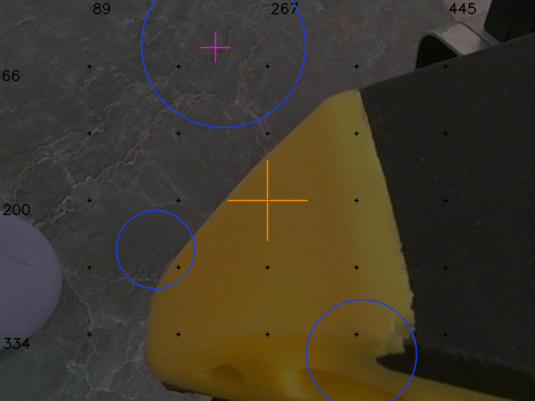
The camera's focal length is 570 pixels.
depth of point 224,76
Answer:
33.3 centimeters
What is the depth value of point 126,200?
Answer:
25.8 centimeters
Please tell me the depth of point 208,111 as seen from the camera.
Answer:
31.3 centimeters
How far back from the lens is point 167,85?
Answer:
30.4 centimeters
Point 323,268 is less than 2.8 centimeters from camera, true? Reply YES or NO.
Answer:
NO
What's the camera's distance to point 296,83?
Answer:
37.0 centimeters
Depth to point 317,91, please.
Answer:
38.0 centimeters
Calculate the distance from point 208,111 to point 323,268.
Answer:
26.8 centimeters
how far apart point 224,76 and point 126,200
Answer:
11.0 centimeters
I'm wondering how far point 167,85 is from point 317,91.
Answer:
11.5 centimeters
